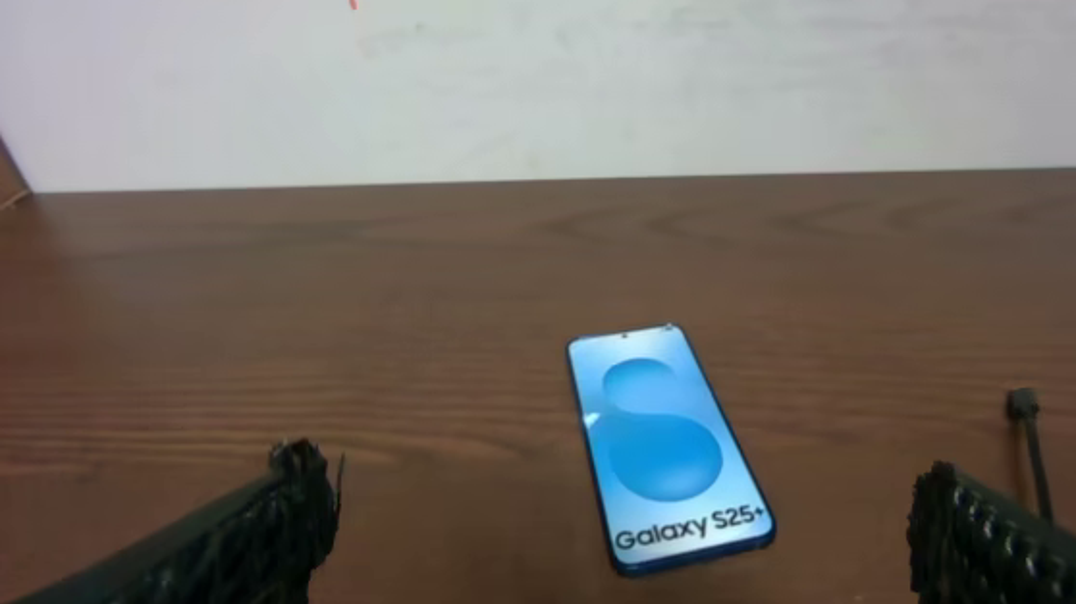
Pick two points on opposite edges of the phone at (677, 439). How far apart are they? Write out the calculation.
Real size: about 7.3 cm
Edge pixels: (590, 460), (729, 428)
Size in pixels = sqrt((729 - 590)^2 + (460 - 428)^2) = 143 px
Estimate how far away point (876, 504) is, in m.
0.294
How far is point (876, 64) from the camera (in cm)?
56.2
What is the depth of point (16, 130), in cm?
57.4
